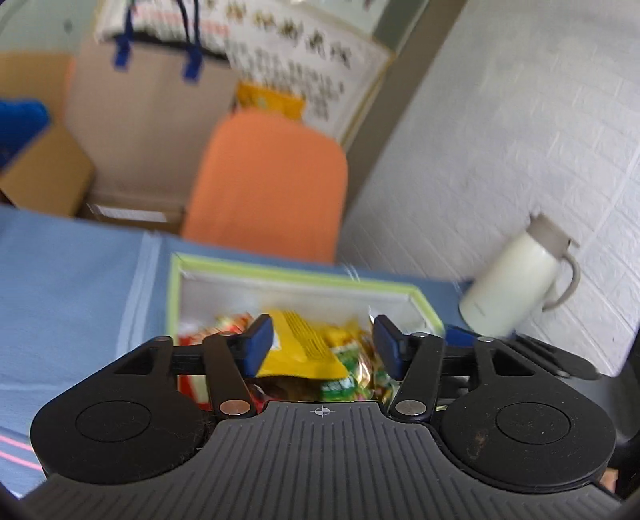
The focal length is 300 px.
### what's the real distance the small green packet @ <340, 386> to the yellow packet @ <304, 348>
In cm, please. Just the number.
4.6

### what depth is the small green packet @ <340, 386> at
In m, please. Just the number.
0.235

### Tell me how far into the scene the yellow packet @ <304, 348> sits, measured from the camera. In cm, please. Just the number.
23.6

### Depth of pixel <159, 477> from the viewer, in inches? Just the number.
1.4

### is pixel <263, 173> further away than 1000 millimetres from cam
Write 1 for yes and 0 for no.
0

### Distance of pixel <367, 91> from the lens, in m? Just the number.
0.920

